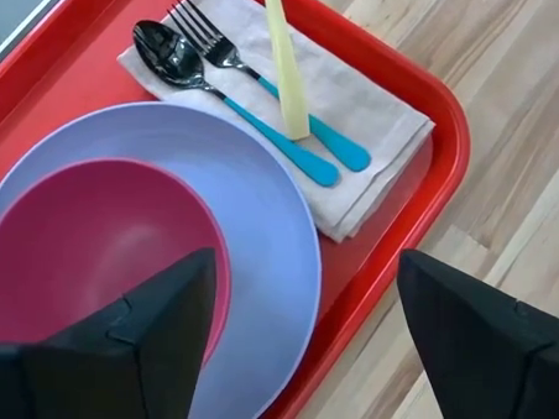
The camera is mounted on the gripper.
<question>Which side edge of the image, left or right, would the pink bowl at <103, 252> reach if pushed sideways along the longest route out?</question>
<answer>right</answer>
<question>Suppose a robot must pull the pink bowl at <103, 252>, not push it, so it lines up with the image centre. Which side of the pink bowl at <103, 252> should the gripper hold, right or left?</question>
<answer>right</answer>
